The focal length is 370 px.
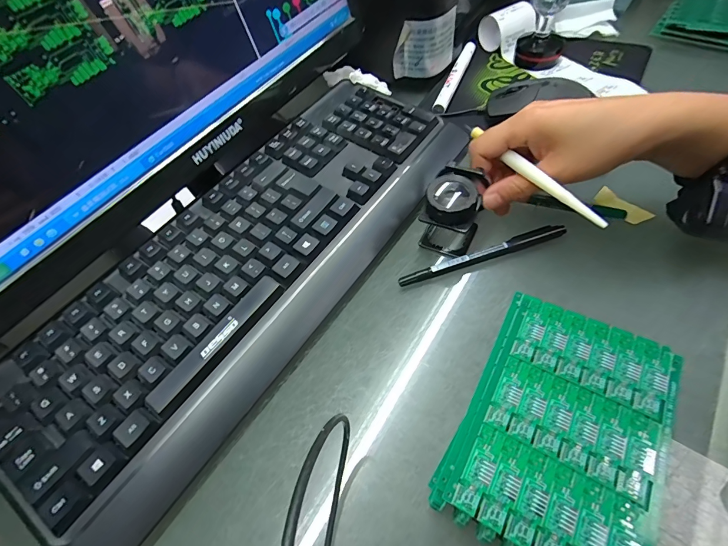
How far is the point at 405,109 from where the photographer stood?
15.13 inches

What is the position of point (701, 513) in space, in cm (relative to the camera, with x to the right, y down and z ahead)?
(18.4, 13.1, 20.1)

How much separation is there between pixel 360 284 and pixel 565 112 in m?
0.192

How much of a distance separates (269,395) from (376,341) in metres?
0.085

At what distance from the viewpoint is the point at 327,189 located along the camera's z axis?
32.9 centimetres

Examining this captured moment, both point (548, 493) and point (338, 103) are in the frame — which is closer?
point (548, 493)

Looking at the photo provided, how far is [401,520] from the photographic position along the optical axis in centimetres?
20.7

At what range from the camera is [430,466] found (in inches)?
8.74

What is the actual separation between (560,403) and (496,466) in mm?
50

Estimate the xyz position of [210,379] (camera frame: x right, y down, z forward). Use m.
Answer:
(-0.104, 0.072, 0.249)

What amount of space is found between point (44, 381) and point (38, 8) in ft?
0.734

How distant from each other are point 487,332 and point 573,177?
0.421ft

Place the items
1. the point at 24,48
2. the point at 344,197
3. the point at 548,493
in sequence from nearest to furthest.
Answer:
the point at 548,493 < the point at 24,48 < the point at 344,197

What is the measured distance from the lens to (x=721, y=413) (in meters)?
0.227

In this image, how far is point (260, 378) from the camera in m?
0.261

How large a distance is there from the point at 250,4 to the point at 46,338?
0.297 metres

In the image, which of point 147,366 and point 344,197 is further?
point 344,197

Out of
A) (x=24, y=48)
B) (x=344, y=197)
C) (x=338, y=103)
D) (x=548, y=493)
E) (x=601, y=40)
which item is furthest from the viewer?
(x=601, y=40)

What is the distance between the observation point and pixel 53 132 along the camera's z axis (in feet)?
1.518

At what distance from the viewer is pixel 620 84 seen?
406 millimetres

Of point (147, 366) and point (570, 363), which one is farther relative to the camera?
point (147, 366)

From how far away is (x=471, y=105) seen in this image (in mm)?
425

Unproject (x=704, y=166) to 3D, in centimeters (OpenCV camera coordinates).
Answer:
(23.7, -7.4, 25.7)
